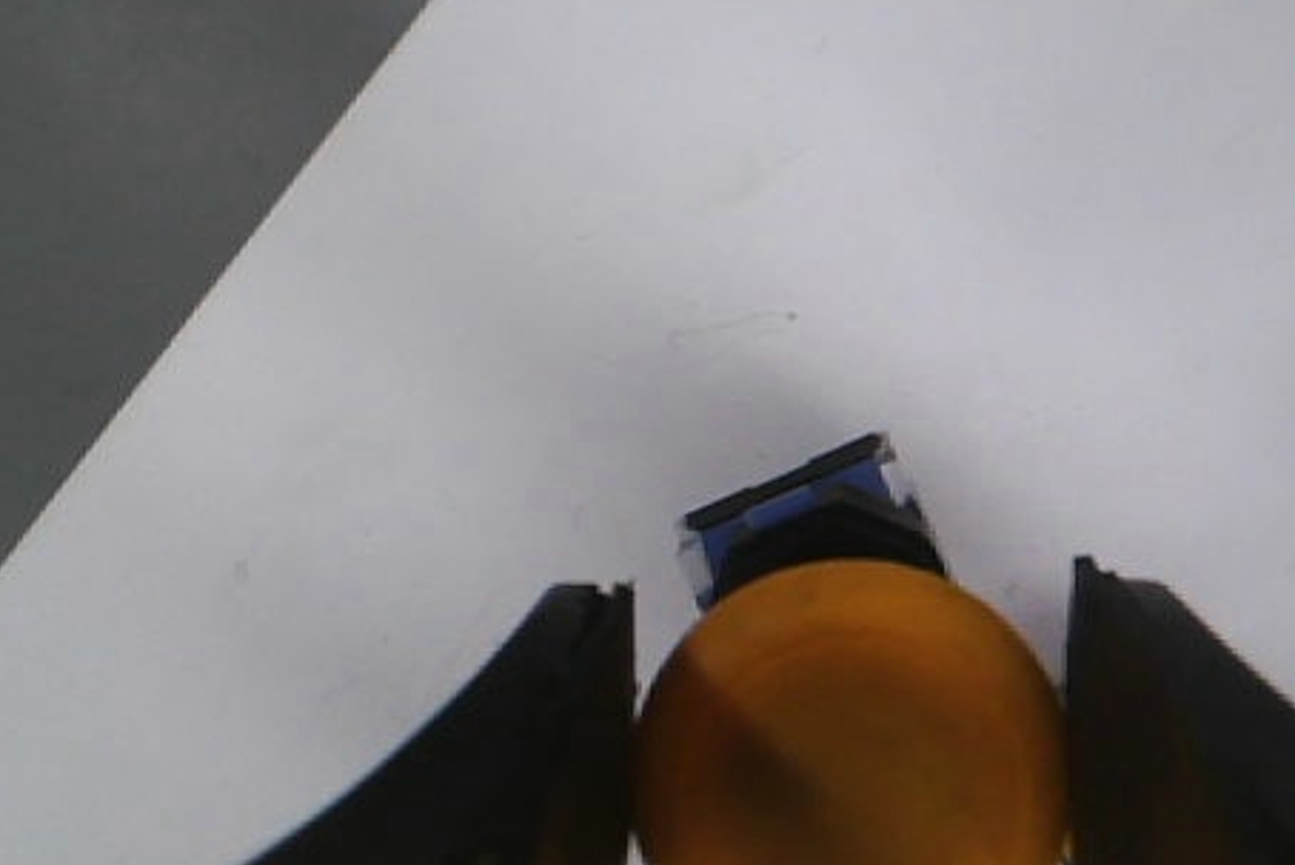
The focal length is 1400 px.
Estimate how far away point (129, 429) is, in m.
0.258
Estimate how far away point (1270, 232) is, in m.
0.272
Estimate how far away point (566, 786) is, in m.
0.095
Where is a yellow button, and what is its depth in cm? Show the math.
Position in the image: (848, 740)
Edges: (637, 780), (1062, 780)
Size in pixels = 1062 - 637 = 425 px
Physical size ≈ 3.6 cm
Distance = focal length × physical size / size in pixels = 1400 × 3.6 / 425 = 11.9 cm
